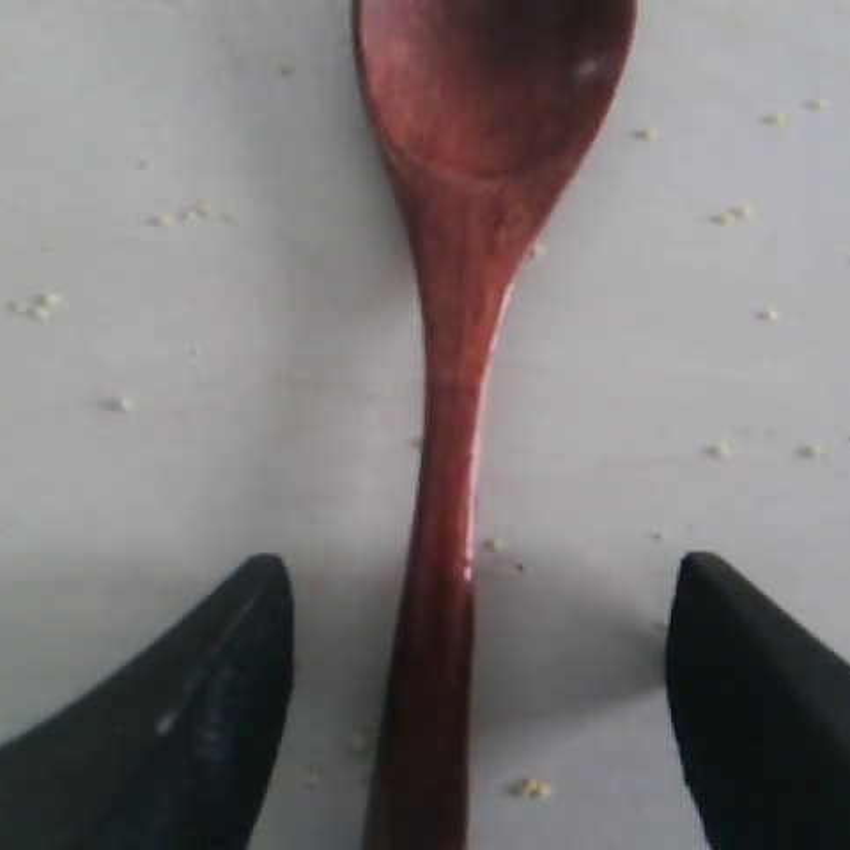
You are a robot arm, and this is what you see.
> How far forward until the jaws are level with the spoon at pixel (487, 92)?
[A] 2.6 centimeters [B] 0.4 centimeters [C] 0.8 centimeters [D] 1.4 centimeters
A
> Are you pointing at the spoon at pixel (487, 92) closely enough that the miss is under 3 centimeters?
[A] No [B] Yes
A
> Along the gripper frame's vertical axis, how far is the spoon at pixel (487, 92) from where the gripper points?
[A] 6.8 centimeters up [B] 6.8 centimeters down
A
